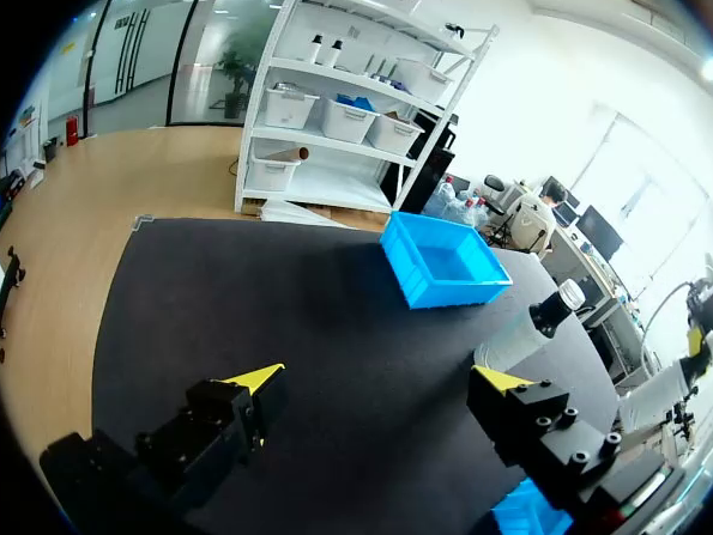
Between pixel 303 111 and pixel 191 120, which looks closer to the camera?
pixel 303 111

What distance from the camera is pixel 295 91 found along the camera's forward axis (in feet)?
3.521

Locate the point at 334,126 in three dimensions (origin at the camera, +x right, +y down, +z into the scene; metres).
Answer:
(-0.134, -0.797, 1.264)

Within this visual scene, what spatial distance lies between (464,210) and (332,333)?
1740mm

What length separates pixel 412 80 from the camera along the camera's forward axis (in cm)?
115.5

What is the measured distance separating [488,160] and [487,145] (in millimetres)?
181

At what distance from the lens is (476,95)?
5.313 feet

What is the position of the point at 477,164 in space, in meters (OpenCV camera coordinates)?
(1.174, -1.036, 2.143)

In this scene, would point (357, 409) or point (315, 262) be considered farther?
point (315, 262)

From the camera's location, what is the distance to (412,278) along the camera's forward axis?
0.388 m

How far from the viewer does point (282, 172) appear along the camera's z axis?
140.4cm

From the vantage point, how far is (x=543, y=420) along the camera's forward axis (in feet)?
0.159

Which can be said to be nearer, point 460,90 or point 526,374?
point 526,374

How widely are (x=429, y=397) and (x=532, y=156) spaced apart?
113.61 inches

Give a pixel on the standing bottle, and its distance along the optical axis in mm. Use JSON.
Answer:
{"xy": [537, 327], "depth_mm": 271}

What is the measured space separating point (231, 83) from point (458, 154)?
243.8cm

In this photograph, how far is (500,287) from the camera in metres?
0.433

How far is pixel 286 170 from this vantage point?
1398mm
